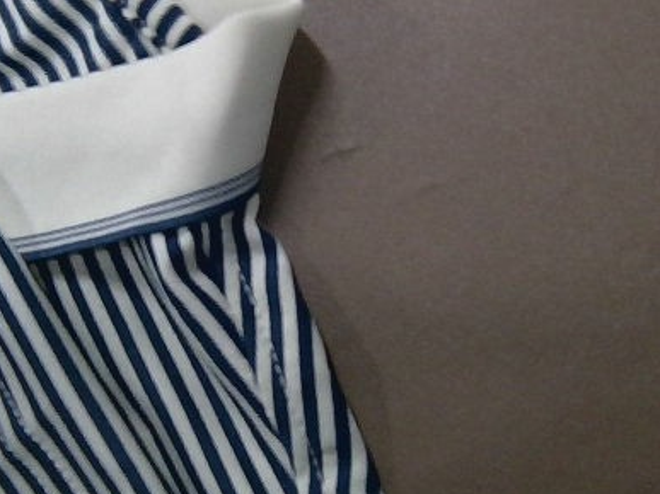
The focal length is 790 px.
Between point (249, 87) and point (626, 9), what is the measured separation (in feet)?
0.250

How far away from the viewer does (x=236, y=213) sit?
0.566 ft

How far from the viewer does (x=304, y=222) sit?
6.81 inches

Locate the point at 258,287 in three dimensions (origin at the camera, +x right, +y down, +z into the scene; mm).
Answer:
(-16, 9, 170)

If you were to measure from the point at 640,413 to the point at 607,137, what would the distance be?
53 millimetres

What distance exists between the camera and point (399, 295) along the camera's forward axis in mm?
165

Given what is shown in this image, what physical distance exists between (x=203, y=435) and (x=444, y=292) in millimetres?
60

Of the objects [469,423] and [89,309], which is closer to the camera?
[469,423]

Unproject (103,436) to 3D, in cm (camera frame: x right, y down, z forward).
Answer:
(-5.1, 4.3, 17.1)

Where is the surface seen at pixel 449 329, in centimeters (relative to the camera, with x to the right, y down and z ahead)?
(2.4, 1.7, 16.1)

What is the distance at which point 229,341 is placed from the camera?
0.169 metres

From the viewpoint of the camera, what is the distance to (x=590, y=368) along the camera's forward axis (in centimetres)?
15.4

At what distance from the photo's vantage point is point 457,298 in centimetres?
16.2

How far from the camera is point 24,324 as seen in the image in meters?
0.177

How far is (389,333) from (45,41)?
113 mm

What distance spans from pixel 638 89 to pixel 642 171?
1.6cm

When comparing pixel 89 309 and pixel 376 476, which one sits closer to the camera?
pixel 376 476

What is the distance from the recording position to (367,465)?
0.160 m

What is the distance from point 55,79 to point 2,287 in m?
0.054

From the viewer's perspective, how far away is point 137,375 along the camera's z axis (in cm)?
17.5
